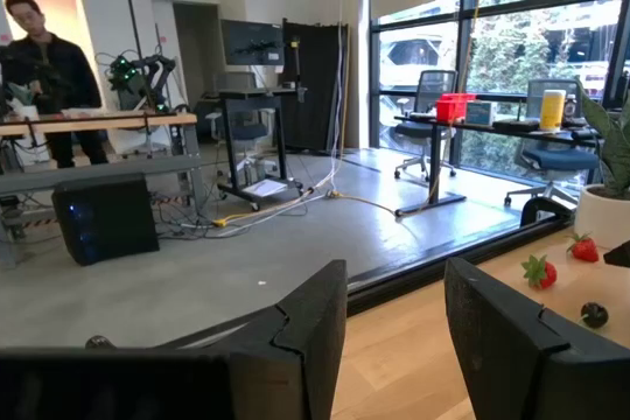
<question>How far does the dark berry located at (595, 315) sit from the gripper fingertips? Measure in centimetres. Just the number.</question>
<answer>37</answer>
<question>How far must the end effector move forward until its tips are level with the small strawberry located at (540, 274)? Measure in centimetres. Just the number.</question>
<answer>30</answer>
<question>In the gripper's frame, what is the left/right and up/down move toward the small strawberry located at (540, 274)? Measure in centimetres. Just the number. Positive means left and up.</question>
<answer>(-20, -17)</answer>
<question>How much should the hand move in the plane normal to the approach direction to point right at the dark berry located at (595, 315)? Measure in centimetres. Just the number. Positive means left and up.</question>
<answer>(-23, -17)</answer>
